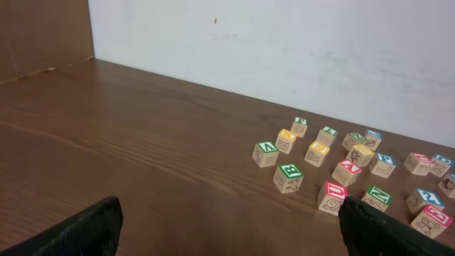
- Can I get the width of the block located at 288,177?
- Approximately 1.7 inches.
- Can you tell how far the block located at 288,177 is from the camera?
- Approximately 12.8 inches.
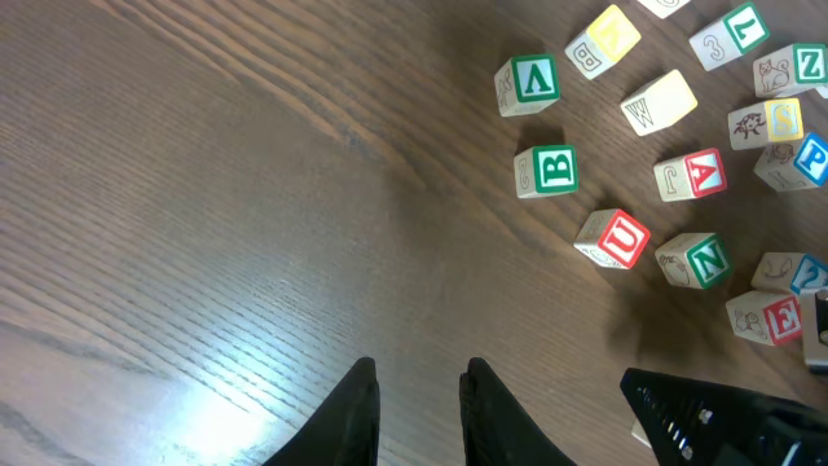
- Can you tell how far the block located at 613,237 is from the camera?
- Approximately 10.8 inches.
